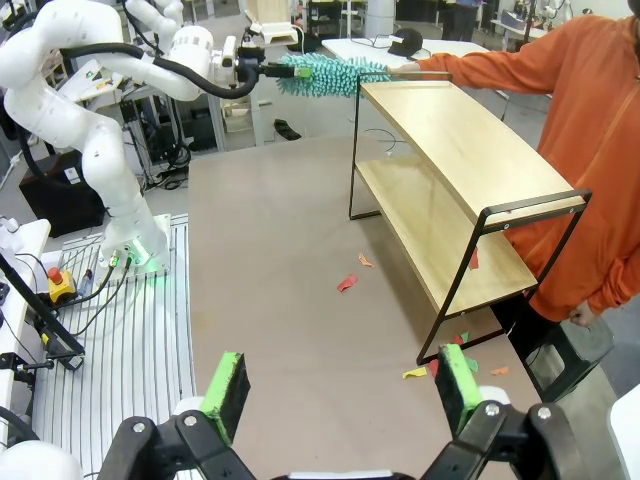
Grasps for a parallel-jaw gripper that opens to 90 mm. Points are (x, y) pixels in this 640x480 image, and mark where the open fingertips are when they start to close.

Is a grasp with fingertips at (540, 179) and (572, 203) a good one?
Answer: No

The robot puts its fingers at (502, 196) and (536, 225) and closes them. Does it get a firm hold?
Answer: Yes

